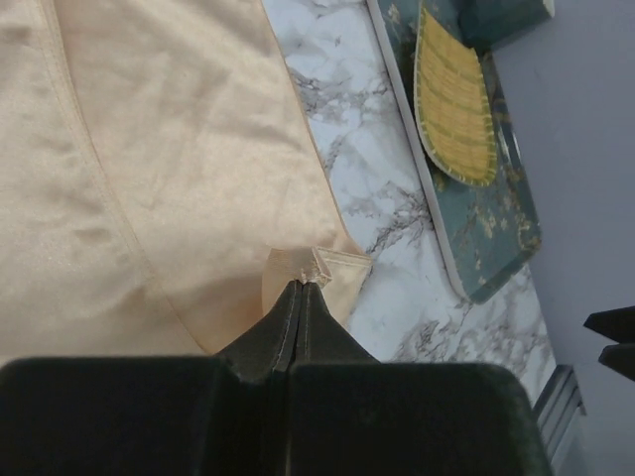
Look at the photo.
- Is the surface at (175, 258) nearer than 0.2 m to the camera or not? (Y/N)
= N
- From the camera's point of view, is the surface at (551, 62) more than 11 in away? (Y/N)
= Y
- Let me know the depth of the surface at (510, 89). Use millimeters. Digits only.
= 635
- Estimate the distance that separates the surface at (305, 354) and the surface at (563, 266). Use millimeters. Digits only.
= 695
